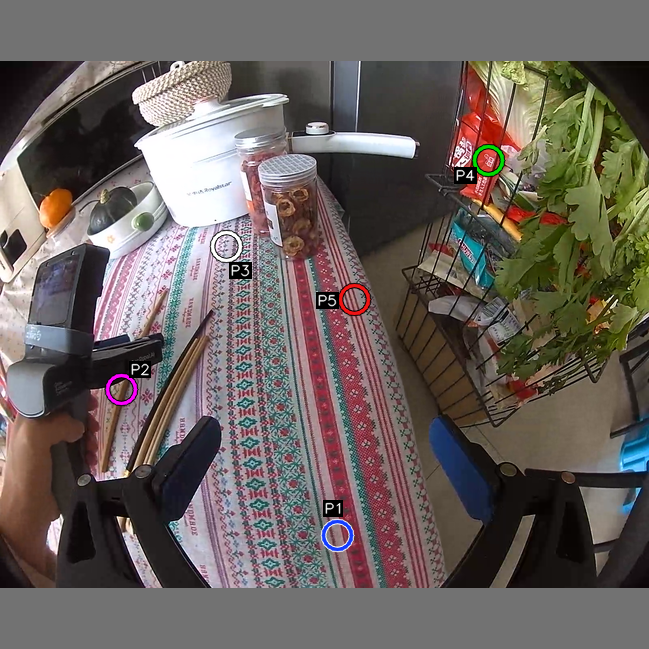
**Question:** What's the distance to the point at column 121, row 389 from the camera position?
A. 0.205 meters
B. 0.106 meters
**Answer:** A

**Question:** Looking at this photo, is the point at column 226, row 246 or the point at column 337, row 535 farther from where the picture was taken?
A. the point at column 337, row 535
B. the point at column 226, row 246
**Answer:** B

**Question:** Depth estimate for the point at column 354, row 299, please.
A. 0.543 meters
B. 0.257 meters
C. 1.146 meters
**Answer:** B

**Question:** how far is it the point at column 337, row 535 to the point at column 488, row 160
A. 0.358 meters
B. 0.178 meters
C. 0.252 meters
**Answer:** A

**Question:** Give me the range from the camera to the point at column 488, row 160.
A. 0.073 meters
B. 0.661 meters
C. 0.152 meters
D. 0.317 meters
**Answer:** C

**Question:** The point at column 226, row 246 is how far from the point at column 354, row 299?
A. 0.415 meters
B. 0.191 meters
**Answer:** B

